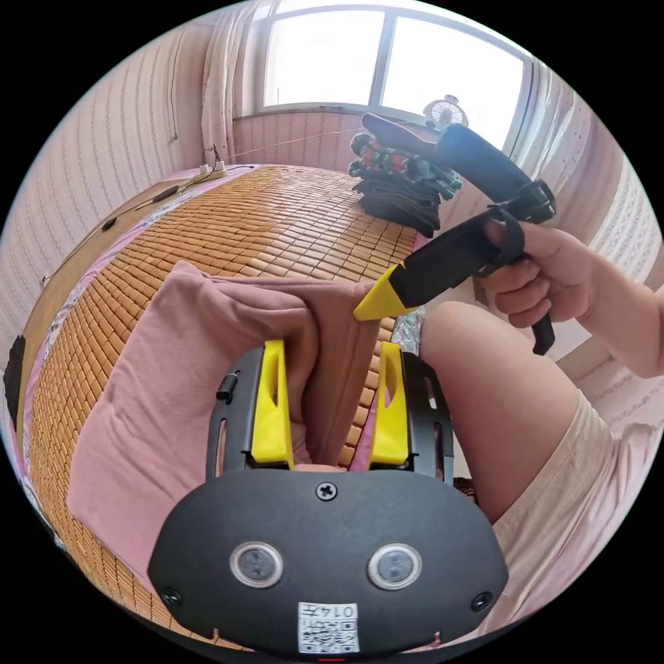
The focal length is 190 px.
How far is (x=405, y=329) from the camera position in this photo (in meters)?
0.321

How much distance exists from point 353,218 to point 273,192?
14.12 inches

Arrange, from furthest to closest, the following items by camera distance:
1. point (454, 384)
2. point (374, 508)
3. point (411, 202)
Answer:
point (411, 202), point (454, 384), point (374, 508)

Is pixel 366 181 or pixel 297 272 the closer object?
pixel 297 272

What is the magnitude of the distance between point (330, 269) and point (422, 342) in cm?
22.1

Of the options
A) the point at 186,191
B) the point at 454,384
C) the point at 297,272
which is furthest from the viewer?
the point at 186,191

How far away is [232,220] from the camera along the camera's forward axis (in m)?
0.460

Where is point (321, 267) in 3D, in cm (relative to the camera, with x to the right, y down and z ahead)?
(-2.7, -14.2, 36.6)

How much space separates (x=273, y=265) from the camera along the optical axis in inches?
14.01

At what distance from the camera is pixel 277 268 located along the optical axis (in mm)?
354

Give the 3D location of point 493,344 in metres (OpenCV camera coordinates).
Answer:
(0.228, 0.007, 0.225)

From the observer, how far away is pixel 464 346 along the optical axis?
0.257m

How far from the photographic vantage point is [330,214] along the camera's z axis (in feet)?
1.645

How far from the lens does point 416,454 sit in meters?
0.062

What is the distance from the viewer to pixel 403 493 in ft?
0.147

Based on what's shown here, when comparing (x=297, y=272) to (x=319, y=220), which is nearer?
(x=297, y=272)

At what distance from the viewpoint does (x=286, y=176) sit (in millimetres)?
719

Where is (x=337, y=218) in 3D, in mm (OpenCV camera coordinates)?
(7, -339, 486)

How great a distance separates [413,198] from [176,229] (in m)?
0.741

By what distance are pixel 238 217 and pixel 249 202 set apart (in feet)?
0.402

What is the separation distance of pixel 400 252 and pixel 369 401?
1.193 feet

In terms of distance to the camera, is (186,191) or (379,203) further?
(186,191)

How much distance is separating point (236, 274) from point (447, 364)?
40.7 cm
